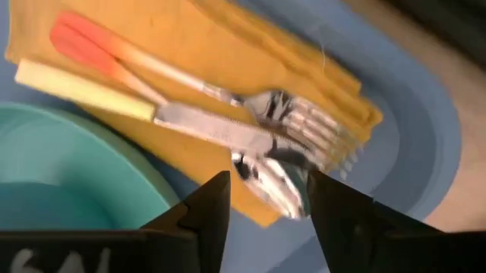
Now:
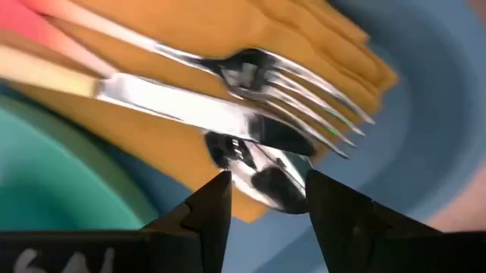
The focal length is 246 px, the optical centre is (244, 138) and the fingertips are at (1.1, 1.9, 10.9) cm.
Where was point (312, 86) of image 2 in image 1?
[321, 119]
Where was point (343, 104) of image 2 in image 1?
[344, 135]
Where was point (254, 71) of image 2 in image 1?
[277, 106]
